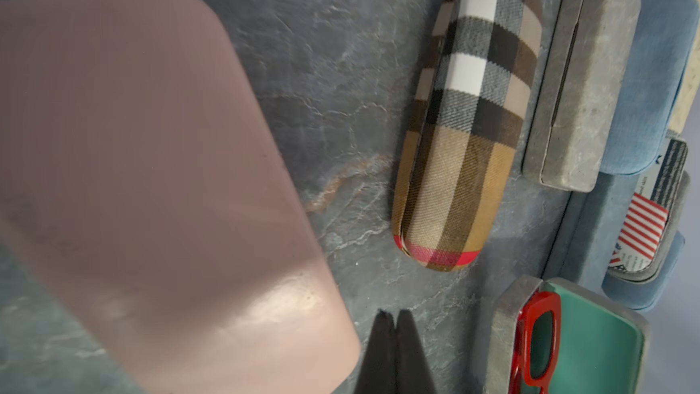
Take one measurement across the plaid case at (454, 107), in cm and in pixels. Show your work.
Physical span ≈ 6.1 cm
Edges: (415, 97), (521, 125)
Span in the image = √((521 - 415)² + (125 - 97)²) = 110 px
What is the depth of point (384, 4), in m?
0.140
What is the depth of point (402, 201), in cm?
14.8
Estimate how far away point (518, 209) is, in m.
0.241
